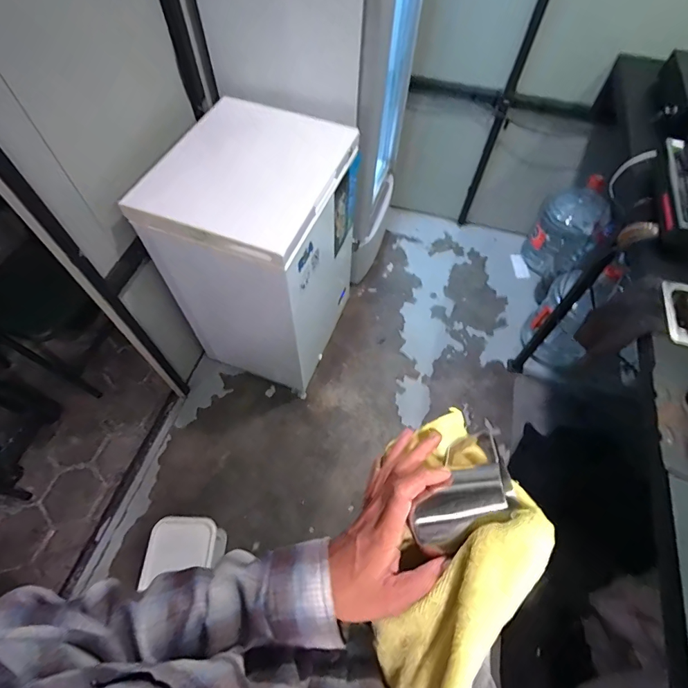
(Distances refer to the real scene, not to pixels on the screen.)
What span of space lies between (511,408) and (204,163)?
150.0 centimetres

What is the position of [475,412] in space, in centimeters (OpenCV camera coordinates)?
(57.0, 29.9, 169.6)

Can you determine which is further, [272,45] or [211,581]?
[272,45]

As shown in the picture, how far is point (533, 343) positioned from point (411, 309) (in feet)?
2.018

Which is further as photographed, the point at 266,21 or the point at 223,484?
the point at 223,484

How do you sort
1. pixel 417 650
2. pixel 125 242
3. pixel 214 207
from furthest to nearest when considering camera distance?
pixel 214 207
pixel 125 242
pixel 417 650

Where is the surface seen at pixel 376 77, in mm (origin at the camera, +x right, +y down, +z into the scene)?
(99, -802, 1173)

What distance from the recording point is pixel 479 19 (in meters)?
1.417

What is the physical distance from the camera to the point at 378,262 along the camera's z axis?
210.6 centimetres

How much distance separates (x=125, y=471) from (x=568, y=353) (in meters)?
1.921

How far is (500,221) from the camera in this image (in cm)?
219.8

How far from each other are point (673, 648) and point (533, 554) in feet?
1.806

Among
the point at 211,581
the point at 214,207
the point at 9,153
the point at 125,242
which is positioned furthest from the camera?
the point at 214,207

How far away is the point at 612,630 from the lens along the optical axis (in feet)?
3.821

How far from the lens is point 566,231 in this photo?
1.934 m

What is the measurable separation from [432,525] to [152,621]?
0.264 metres

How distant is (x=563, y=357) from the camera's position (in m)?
1.664

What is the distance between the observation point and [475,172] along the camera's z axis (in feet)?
6.518

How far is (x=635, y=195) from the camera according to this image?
1081 mm

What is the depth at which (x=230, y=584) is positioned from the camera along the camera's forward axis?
0.355 metres

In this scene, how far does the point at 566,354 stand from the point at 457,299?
1.895ft

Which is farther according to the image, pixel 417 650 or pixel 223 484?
pixel 223 484

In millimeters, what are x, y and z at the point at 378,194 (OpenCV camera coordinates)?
(165, -720, 1885)
